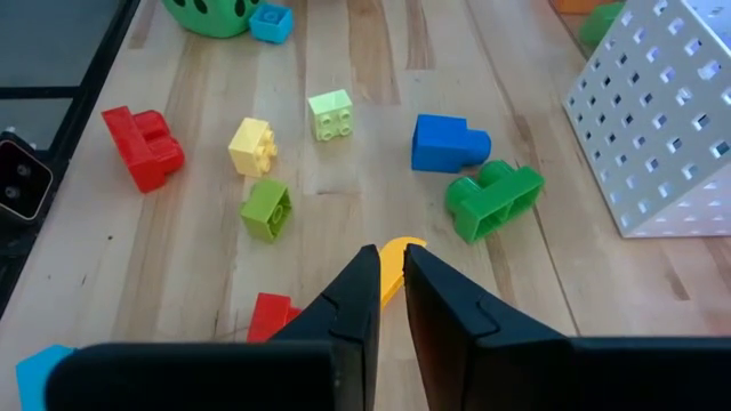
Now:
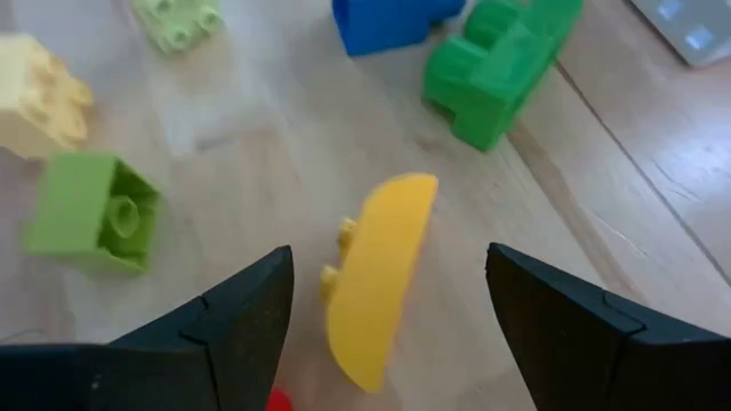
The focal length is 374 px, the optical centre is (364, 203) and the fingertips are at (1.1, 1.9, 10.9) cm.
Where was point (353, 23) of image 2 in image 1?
[418, 152]
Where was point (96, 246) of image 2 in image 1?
[267, 222]
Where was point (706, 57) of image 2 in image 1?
[628, 233]
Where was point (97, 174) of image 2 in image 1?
[277, 192]
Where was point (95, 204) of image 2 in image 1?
[272, 205]
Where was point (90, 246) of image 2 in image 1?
[265, 221]
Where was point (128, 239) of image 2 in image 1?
[274, 224]
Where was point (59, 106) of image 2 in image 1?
[264, 155]
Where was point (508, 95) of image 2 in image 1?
[480, 216]
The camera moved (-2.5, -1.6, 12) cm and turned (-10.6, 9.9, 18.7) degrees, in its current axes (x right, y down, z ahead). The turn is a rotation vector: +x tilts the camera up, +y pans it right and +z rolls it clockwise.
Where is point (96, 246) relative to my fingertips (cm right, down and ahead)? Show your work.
Same point in image 1: (267, 222)
Lens distortion: small
Corrected for the turn = (267, 222) rotated by (10.6, -9.9, -18.7) degrees = (196, 196)
Parallax in x = 196 - 96 = 100 px
Pixels from centre = 196 - 364 = -168 px
Depth = (focal length * move right - pixels from centre * move ahead) / parallax = (374 * (-2.5) - (-168) * 12) / 100 = (-935 - (-2016)) / 100 = 1081 / 100 = 10.8 cm
Right of the camera: about -7.9 cm
Down from the camera: about 1.3 cm
Offset = (right, down, depth) - fingertips = (-7.9, 1.3, 10.8) - (1.1, 1.9, 10.9) = (-9.0, -0.6, -0.1) cm
Between the fingers? no
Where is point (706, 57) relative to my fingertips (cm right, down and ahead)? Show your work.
Same point in image 1: (628, 233)
Lens distortion: small
Corrected for the turn = (628, 233) rotated by (10.6, -9.9, -18.7) degrees = (532, 95)
Parallax in x = 532 - 706 = -174 px
Pixels from centre = 532 - 364 = 168 px
Depth = (focal length * move right - pixels from centre * move ahead) / parallax = (374 * (-2.5) - 168 * 12) / (-174) = (-935 - 2016) / (-174) = -2951 / (-174) = 17.0 cm
Right of the camera: about 15.7 cm
Down from the camera: about -6.7 cm
Offset = (right, down, depth) - fingertips = (15.7, -6.7, 17.0) - (1.1, 1.9, 10.9) = (14.6, -8.6, 6.1) cm
Between the fingers? no
